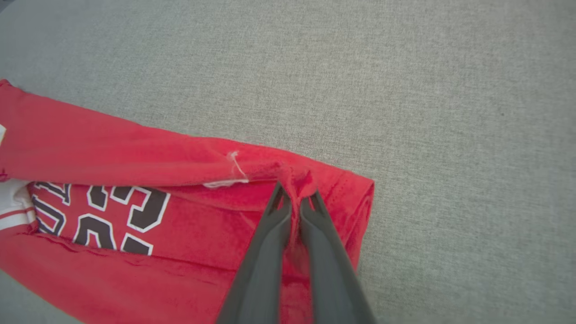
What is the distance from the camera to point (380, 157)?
14.6cm

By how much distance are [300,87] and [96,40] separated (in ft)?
0.85

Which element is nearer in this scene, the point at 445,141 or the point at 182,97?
the point at 445,141

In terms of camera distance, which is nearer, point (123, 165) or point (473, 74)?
point (473, 74)

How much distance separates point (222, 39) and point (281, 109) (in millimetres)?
98

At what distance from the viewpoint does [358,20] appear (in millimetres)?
182

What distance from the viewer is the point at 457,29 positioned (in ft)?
0.54

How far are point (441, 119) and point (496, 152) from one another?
38mm

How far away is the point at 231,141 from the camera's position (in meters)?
0.17

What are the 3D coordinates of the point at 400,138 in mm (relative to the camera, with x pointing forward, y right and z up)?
(147, 76, 15)

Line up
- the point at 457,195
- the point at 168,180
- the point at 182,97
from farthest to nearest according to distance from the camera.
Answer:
1. the point at 182,97
2. the point at 168,180
3. the point at 457,195

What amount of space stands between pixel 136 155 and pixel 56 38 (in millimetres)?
262

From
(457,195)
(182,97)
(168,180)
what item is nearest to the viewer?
(457,195)

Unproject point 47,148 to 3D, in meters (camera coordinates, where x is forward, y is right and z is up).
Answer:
(0.198, -0.226, 0.012)

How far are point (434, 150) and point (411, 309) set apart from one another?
0.10 m

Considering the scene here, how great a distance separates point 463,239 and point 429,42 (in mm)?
141

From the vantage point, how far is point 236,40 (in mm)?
199

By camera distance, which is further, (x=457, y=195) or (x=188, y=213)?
(x=188, y=213)

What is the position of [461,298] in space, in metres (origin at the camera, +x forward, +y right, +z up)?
(0.118, 0.097, -0.077)

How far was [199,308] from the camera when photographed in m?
0.14

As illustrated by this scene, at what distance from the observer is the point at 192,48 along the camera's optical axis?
0.21 m

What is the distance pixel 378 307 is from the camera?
0.413 ft

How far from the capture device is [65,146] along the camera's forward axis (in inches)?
7.70
